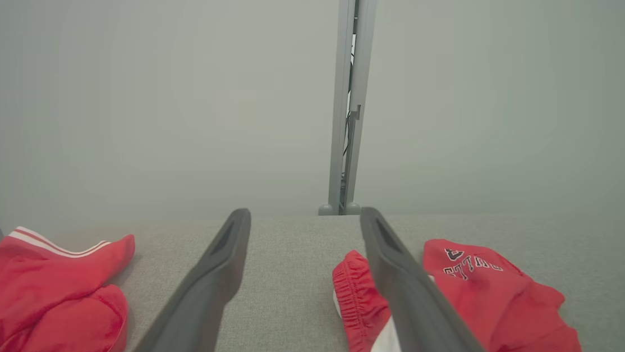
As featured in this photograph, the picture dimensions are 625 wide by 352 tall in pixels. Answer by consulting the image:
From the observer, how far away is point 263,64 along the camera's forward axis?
0.61 m

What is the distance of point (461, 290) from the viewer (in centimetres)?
22.7

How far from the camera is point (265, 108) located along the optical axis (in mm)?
646

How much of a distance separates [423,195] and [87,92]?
0.86 meters

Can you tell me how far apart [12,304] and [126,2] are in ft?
1.89

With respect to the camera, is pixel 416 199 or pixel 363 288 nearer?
pixel 363 288

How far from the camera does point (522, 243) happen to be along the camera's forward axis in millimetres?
392

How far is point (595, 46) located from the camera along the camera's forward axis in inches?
24.44

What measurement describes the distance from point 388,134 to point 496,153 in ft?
0.98

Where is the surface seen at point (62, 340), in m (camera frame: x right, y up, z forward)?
(-0.189, -0.124, 0.189)

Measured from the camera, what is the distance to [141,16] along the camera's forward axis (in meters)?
0.56

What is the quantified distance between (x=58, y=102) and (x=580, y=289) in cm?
99.4

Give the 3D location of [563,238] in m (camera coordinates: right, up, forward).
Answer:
(0.393, -0.098, 0.413)

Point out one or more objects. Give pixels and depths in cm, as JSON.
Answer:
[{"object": "red garment", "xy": [35, 302], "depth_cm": 21.2}]

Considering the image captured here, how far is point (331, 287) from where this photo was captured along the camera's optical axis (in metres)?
0.29

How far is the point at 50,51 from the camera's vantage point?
0.57 metres

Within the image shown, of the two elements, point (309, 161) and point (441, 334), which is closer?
point (441, 334)

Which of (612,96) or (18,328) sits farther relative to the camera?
(612,96)
